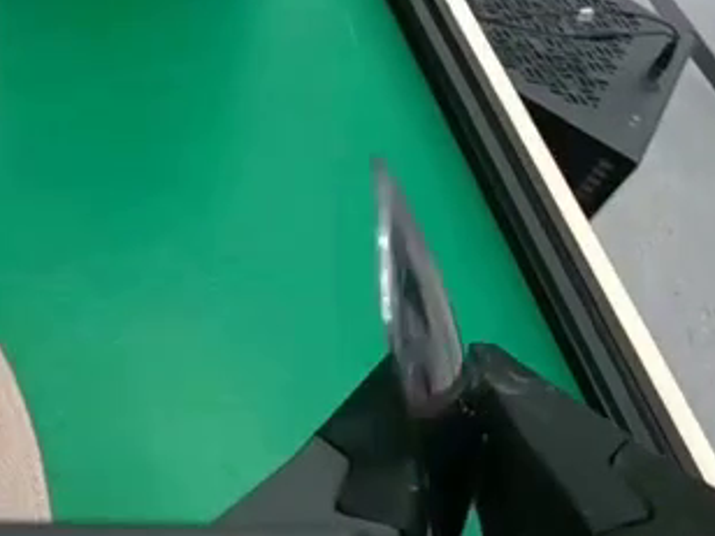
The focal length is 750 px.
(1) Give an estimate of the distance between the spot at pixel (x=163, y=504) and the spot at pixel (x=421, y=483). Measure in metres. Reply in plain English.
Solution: The spot at pixel (x=163, y=504) and the spot at pixel (x=421, y=483) are 0.199 meters apart.
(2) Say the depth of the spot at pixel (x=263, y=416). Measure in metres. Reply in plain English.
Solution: Seen from the camera, the spot at pixel (x=263, y=416) lies at a depth of 0.270 meters.
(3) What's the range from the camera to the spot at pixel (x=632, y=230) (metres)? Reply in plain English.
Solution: From the viewpoint of this photo, the spot at pixel (x=632, y=230) is 1.457 meters away.
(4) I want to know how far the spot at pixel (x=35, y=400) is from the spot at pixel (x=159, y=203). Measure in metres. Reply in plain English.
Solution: As the crow flies, the spot at pixel (x=35, y=400) to the spot at pixel (x=159, y=203) is 0.088 meters.
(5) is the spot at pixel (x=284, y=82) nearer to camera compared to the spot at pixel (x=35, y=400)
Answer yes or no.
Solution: No.
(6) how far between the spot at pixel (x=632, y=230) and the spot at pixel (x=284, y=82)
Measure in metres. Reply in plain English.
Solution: The 3D distance between the spot at pixel (x=632, y=230) and the spot at pixel (x=284, y=82) comes to 1.250 meters.
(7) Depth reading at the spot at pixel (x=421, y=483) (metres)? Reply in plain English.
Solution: The camera sees the spot at pixel (x=421, y=483) at a depth of 0.071 meters.
